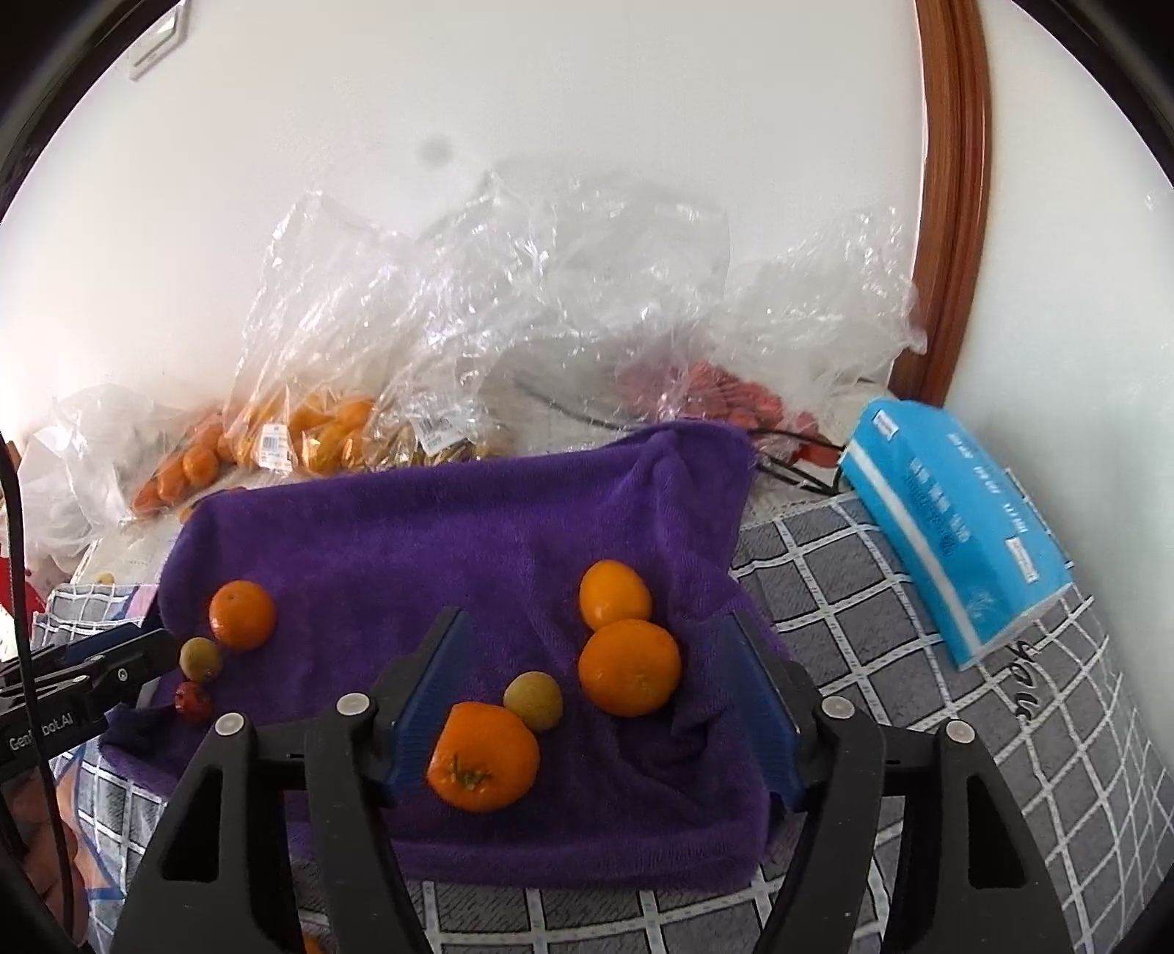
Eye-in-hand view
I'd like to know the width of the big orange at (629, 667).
4.0 cm
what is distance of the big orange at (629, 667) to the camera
16.0 cm
